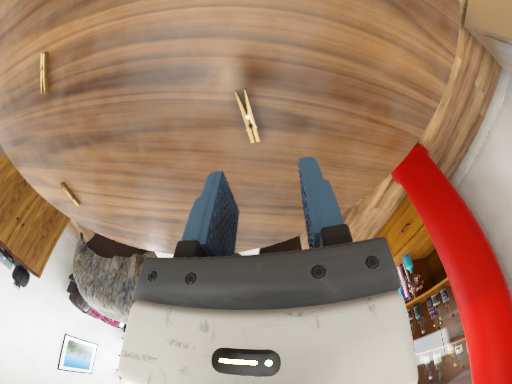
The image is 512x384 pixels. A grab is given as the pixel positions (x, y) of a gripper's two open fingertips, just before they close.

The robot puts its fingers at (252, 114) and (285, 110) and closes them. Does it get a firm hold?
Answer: No

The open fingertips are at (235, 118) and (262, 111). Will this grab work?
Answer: Yes

